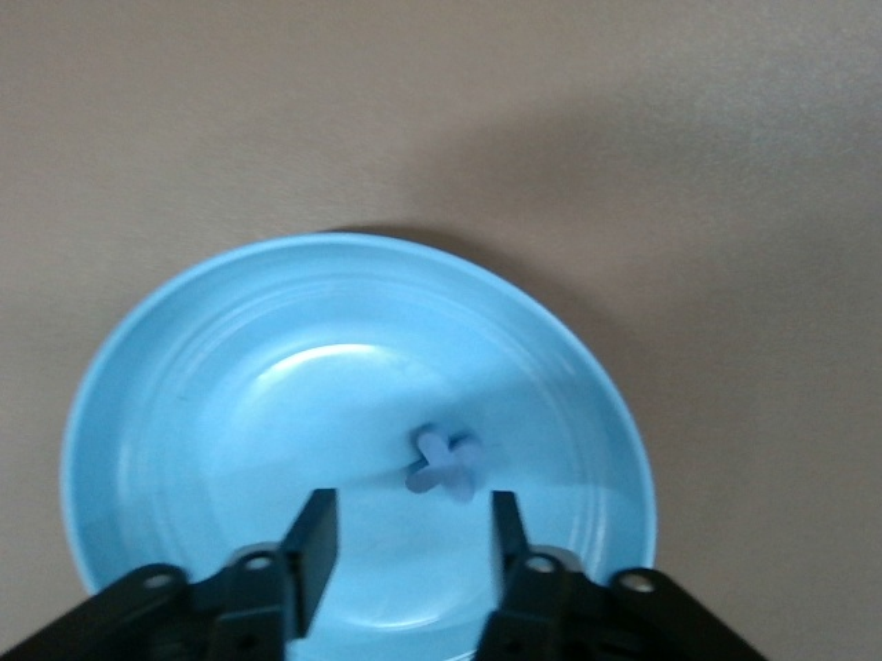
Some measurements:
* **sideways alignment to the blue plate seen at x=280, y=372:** 4.8 centimeters to the left
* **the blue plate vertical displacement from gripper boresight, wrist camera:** 4.7 centimeters up
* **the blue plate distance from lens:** 19.0 centimeters
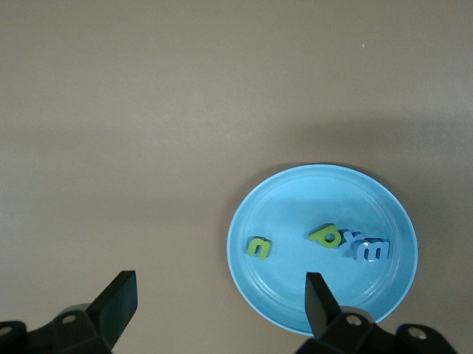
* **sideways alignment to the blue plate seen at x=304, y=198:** 8.4 centimeters to the right
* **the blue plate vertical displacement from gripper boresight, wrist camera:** 2.7 centimeters up
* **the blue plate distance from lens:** 32.3 centimeters
